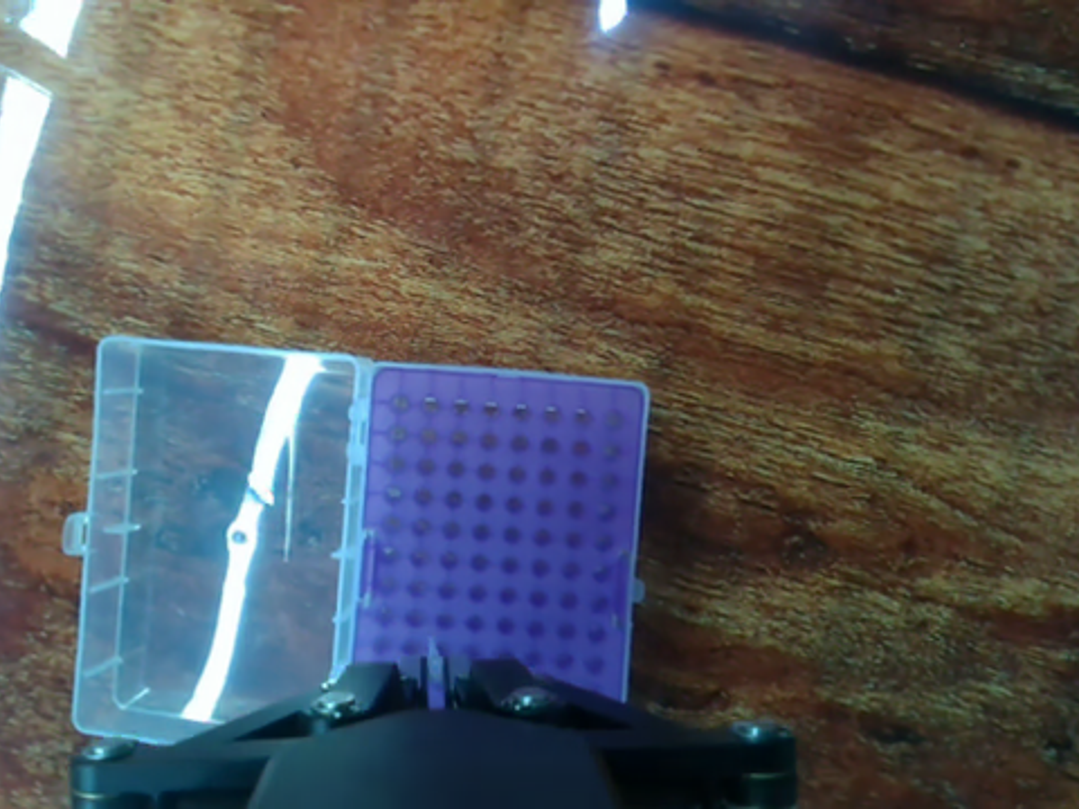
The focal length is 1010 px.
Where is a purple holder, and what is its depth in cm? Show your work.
Position in the image: (502, 450)
Opposite edges: (366, 522), (637, 539)
Span in pixels = sqrt((637 - 366)^2 + (539 - 522)^2) = 272 px
True span: about 7.9 cm
Distance = focal length * true span / span in pixels = 1010 * 7.9 / 272 = 29.3 cm
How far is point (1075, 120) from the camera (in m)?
0.33
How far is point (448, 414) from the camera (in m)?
0.29
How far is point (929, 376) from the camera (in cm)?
33.7
